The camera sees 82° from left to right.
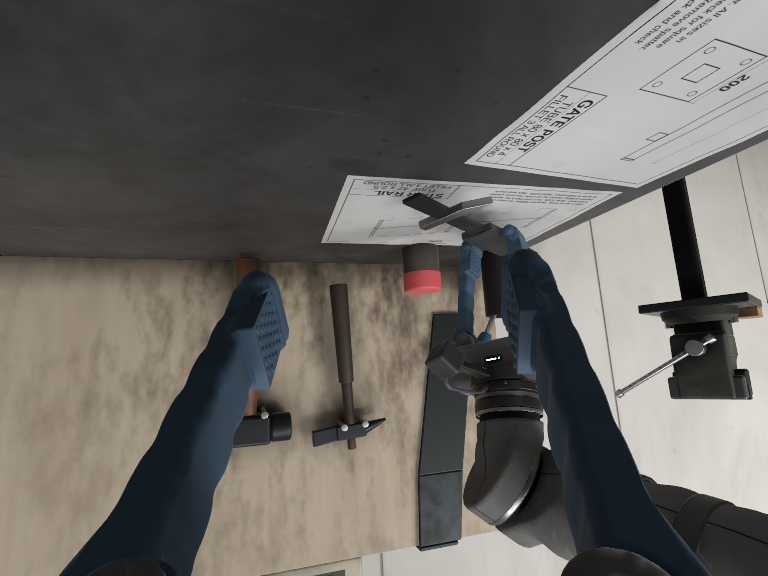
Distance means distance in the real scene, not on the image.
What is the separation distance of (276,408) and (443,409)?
26.1cm

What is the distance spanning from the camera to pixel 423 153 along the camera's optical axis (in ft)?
1.183

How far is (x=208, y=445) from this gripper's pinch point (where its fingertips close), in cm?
8.9

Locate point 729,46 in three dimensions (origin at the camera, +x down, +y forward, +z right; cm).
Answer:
(-13.9, 25.3, 19.9)

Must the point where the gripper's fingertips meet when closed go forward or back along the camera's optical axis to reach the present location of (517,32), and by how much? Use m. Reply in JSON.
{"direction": "forward", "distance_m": 0.057}

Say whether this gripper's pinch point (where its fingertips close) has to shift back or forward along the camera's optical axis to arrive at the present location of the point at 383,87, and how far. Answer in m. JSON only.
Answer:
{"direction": "forward", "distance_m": 0.097}

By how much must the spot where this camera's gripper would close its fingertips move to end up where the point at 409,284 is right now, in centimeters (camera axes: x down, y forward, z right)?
(-0.9, 43.9, 3.3)

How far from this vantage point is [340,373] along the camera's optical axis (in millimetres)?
639

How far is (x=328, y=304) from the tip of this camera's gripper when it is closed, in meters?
0.520

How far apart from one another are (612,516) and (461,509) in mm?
687

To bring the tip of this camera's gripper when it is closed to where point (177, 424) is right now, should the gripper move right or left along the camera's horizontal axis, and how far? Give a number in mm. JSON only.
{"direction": "left", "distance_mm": 53}

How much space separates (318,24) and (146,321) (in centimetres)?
51.8

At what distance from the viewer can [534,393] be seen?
0.407 metres

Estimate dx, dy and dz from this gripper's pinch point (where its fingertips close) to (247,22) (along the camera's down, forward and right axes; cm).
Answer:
(-13.6, 4.1, -7.0)

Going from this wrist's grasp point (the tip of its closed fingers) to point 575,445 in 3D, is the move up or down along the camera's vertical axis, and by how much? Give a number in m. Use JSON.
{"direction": "down", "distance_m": 0.028}

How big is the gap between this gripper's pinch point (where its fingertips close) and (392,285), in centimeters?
55.1

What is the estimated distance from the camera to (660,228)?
1.520 meters

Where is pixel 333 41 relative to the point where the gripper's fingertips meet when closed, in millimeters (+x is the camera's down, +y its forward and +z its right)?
(-135, 56, -29)

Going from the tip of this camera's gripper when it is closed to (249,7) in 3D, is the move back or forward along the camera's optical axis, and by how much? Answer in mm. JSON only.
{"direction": "forward", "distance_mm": 32}

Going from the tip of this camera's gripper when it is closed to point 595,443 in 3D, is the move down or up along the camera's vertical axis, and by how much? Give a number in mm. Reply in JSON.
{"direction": "down", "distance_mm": 27}
